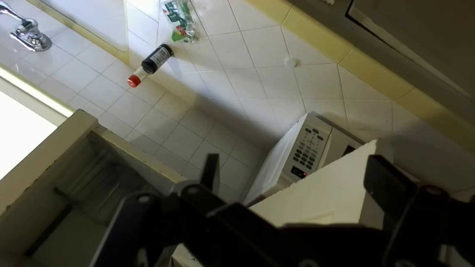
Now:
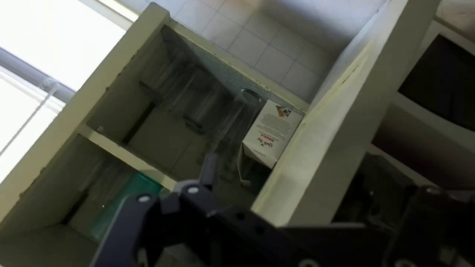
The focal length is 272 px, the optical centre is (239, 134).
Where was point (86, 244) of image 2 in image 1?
out of view
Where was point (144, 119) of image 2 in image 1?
[57, 223]
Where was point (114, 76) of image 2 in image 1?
[20, 191]
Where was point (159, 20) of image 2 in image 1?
[85, 127]
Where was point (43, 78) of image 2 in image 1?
out of view
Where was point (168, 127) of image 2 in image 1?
[87, 231]
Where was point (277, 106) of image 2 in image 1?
hidden
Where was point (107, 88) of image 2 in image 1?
[7, 206]
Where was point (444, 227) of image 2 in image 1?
on the gripper
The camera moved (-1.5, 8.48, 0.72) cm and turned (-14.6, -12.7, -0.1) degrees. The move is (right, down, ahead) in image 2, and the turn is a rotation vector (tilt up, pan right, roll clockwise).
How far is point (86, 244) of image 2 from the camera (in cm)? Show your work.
Same point in image 1: out of view, so can't triangulate
Estimated depth ≈ 73.6 cm
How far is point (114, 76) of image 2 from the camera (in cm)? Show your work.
Same point in image 1: (20, 191)
Lens distortion: small
Without the rotation = (20, 191) rotated by (14.6, 12.7, 0.1) degrees = (108, 118)
Parallax in y = 118 - 76 = 42 px
Pixels from centre = 118 - 134 = -16 px
Depth = (focal length × move down - pixels from centre × move ahead) / parallax = (272 × 8.48 - (-16) × 0.72) / 42 = (2306.56 - (-11.52)) / 42 = 2318.08 / 42 = 55.2 cm
